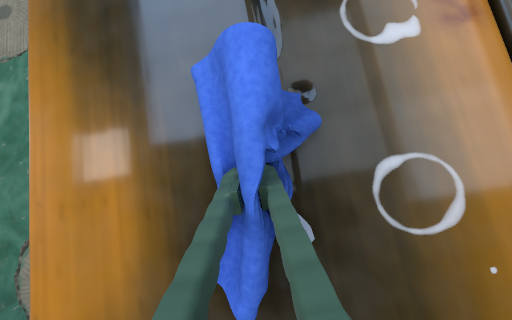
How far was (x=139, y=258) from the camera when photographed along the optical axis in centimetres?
18.2

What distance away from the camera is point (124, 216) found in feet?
0.616

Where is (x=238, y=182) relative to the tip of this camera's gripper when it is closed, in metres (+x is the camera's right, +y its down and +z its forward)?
(-0.008, -0.001, -0.023)

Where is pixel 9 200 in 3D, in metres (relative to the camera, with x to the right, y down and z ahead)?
(-1.208, 0.198, 1.011)

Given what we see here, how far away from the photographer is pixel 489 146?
0.175 metres

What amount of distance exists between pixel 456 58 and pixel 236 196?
0.761 ft

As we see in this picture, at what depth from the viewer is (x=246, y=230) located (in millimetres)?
136

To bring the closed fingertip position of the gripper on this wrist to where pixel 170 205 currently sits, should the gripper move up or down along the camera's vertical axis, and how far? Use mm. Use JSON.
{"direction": "down", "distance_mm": 24}

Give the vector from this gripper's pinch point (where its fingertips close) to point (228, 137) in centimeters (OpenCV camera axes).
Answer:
(-1.9, -3.6, 0.1)

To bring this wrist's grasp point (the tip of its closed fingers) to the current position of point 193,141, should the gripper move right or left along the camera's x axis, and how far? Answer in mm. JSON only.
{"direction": "left", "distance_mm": 54}

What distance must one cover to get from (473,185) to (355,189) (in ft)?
0.312

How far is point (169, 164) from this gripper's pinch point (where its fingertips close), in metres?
0.079

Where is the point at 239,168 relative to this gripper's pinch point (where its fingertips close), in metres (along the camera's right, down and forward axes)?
(-0.006, -0.012, -0.040)

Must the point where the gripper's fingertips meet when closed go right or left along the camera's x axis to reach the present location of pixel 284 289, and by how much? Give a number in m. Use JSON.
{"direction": "right", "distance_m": 0.028}

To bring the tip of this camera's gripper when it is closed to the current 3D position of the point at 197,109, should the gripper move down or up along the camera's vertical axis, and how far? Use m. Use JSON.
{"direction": "up", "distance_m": 0.065}

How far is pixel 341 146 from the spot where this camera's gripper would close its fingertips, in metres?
0.086

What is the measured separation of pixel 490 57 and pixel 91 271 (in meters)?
0.404

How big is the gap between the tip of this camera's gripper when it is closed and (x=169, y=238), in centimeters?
8.9

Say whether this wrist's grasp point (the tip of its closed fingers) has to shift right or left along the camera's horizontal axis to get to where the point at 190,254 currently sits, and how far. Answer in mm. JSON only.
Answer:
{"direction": "left", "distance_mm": 23}

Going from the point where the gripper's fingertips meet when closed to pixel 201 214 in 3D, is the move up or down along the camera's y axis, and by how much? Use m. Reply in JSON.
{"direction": "down", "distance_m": 0.031}
